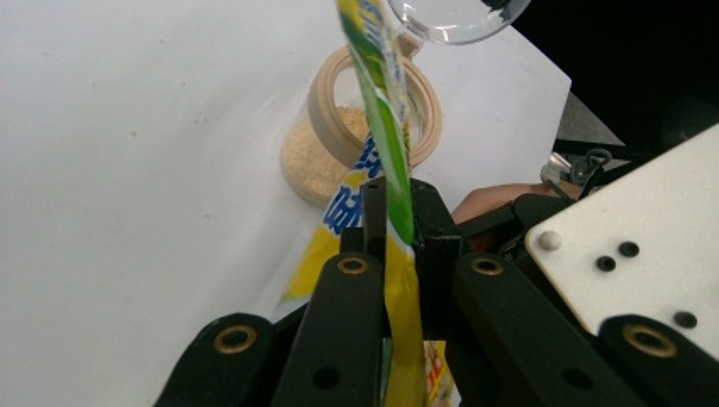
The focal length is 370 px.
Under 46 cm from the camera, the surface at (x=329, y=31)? Yes
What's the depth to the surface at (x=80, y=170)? 22.2 cm
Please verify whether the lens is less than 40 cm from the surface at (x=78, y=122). Yes
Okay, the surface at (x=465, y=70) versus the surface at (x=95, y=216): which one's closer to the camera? The surface at (x=95, y=216)
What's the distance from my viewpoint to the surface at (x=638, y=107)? 117.9 cm
